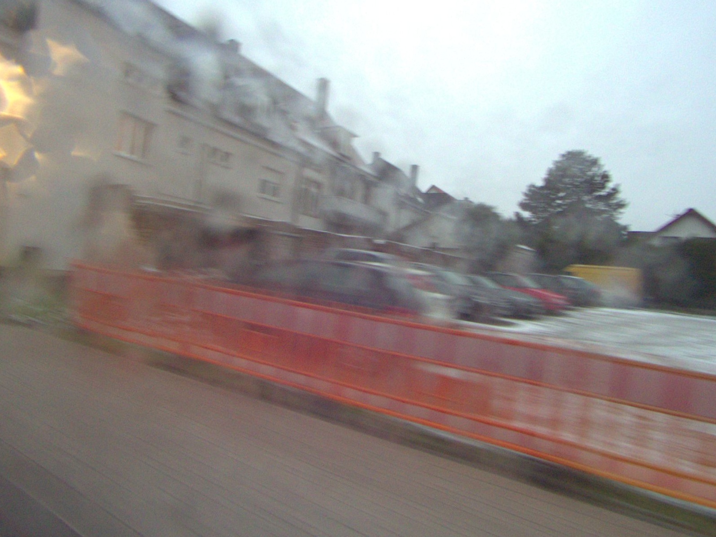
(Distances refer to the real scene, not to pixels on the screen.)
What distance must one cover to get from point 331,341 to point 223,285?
156cm

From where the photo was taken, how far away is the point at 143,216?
851 centimetres

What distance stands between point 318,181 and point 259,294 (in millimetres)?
21953

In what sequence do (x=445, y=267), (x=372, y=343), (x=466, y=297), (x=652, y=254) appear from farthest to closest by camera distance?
(x=652, y=254) > (x=445, y=267) > (x=466, y=297) > (x=372, y=343)

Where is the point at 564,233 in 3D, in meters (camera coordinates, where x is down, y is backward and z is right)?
(-2.34, -31.54, 14.47)

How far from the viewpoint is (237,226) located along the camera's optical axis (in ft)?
35.8

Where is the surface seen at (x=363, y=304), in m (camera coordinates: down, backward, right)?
(0.36, -4.52, 0.05)

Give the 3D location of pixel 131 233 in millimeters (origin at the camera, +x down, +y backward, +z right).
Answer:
(-633, -8327, -4316)

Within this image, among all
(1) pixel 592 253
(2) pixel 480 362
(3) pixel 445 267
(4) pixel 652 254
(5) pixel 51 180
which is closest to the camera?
(2) pixel 480 362

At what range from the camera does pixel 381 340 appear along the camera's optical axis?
14.2 feet

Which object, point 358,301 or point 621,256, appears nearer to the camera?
point 358,301

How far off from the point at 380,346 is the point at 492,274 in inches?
831

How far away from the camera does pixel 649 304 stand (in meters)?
27.0

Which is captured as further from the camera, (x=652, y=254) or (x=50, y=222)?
(x=652, y=254)

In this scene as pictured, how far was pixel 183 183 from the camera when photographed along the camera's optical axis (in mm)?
17041

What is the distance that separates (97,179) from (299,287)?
12.4m

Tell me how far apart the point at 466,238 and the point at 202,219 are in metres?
17.3

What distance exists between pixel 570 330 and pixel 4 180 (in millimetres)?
16957

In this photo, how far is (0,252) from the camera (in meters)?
12.4

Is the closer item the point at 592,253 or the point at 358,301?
the point at 358,301

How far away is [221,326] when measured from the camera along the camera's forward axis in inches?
203

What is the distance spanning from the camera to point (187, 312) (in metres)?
5.46

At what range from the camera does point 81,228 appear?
13.7 metres
